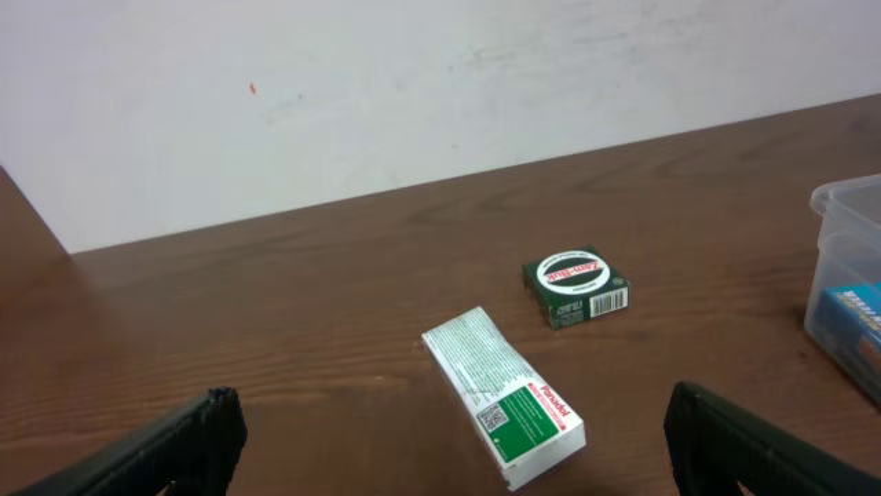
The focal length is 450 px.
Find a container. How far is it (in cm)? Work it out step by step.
Location: (843, 317)
Opposite edges: (843, 181), (843, 367)
Apparent span = 367 - 181 = 186 px
Physical span ~ 10.8 cm
Distance = focal length * physical span / apparent span = 450 * 10.8 / 186 = 26.1 cm
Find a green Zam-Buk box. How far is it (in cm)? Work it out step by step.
Location: (576, 284)
Opposite edges: (536, 297), (618, 272)
Apparent span = sqrt((618 - 536)**2 + (297 - 272)**2) = 86 px
Physical span ~ 6.5 cm
Distance = focal length * physical span / apparent span = 450 * 6.5 / 86 = 34.0 cm
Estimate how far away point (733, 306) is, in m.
0.32
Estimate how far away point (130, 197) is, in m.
0.61
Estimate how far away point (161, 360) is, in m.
0.40
